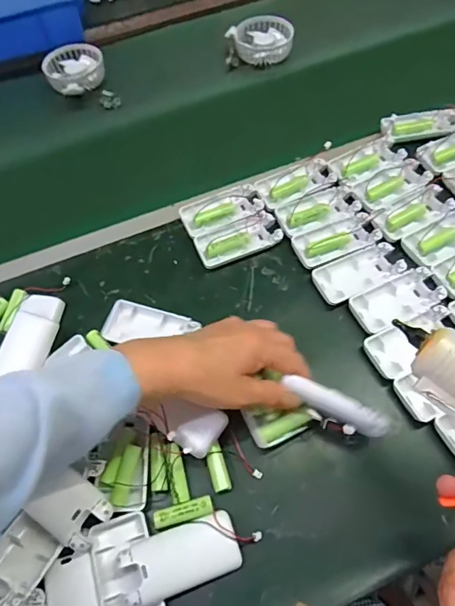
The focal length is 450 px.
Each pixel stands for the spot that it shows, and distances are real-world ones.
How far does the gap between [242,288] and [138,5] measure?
2.191 feet

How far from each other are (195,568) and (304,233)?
1.124ft

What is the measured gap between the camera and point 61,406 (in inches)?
11.46

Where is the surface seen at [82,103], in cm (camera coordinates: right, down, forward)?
(-21.5, -29.7, 66.5)

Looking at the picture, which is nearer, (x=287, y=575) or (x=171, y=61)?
(x=287, y=575)

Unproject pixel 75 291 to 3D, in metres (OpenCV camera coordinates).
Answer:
(-0.166, -0.013, 0.492)

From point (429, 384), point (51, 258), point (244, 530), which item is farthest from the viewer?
point (51, 258)

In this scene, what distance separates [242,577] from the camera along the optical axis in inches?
14.18

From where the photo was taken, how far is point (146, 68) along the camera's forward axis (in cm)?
69.5

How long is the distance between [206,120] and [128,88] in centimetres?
12.9

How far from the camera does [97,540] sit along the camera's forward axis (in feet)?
1.19

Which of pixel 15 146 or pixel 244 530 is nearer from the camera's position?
pixel 244 530

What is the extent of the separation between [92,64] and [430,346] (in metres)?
0.64

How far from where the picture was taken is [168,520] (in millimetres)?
369

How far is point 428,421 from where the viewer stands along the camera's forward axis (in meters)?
0.40

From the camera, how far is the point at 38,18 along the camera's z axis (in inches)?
27.30

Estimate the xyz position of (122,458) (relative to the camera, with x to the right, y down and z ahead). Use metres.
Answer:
(-0.090, 0.133, 0.384)

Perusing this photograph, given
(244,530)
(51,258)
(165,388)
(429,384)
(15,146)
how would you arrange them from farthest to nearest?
(15,146)
(51,258)
(244,530)
(165,388)
(429,384)

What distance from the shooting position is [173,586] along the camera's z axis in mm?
342

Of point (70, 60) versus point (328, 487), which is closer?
point (328, 487)

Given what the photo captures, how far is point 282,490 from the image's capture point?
39.1cm

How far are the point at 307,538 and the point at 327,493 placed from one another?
0.134 ft

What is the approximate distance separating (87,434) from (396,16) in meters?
0.76
